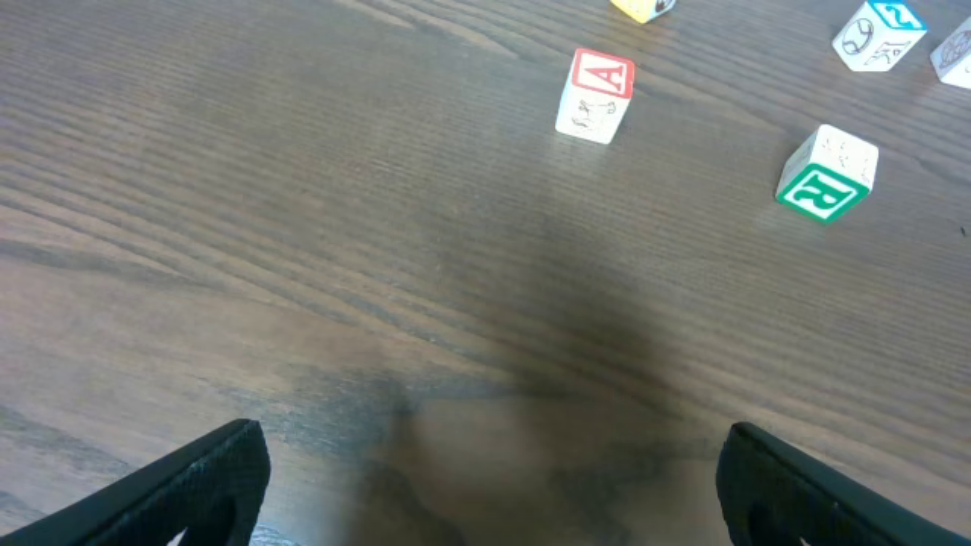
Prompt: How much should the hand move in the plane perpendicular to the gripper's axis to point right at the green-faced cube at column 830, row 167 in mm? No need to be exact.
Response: 158 millimetres to the right, 17 millimetres up.

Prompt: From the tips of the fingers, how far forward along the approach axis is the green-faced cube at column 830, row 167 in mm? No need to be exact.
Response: About 154 millimetres.

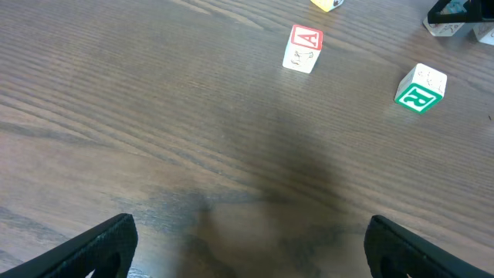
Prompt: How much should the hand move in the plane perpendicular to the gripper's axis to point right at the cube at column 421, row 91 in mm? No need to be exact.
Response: 159 millimetres to the right, 11 millimetres up.

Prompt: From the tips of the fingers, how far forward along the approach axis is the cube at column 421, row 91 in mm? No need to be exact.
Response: About 155 millimetres.

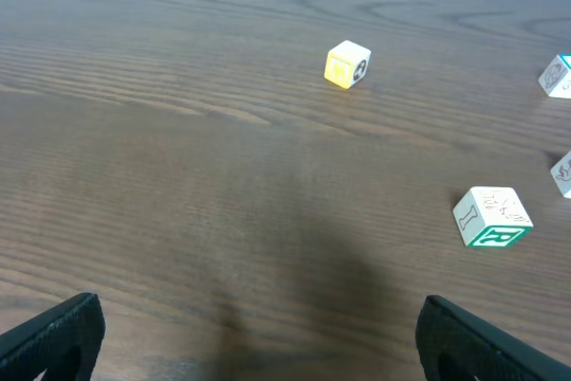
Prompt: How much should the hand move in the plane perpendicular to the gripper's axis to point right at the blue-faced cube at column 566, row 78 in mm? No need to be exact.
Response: 298 millimetres to the right, 25 millimetres up.

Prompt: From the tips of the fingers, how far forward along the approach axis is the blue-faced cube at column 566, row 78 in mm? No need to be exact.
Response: About 272 millimetres.

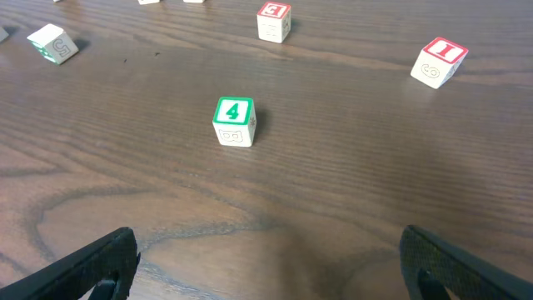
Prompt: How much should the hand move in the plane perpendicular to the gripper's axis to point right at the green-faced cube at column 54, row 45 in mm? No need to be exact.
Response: 243 millimetres to the left, 51 millimetres up.

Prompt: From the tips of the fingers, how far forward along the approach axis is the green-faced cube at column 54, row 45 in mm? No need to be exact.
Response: About 256 millimetres.

